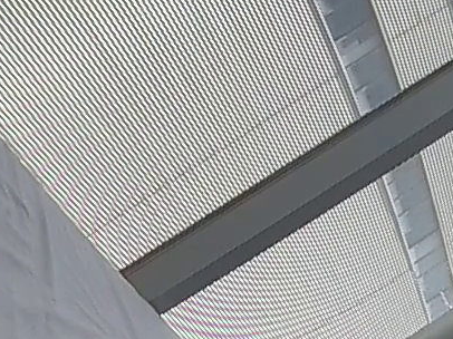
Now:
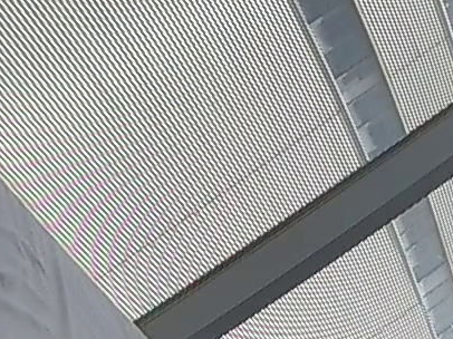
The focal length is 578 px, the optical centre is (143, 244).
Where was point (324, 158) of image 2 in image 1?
[320, 119]
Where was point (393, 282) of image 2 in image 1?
[383, 244]
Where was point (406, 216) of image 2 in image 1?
[397, 176]
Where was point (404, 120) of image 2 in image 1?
[401, 83]
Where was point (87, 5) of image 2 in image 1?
out of view
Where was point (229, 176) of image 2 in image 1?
[217, 128]
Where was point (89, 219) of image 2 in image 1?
[77, 166]
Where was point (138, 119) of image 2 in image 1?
[128, 67]
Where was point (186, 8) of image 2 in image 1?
out of view
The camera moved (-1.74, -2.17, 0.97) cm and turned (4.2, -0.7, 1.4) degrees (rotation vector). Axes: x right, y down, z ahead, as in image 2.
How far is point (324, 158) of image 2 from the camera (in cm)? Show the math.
In image 1: (320, 119)
Lens distortion: too large to triangulate
Depth by eye: about 147.3 cm
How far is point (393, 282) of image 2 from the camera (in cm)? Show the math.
In image 1: (383, 244)
Lens distortion: too large to triangulate
Depth by eye: about 162.2 cm
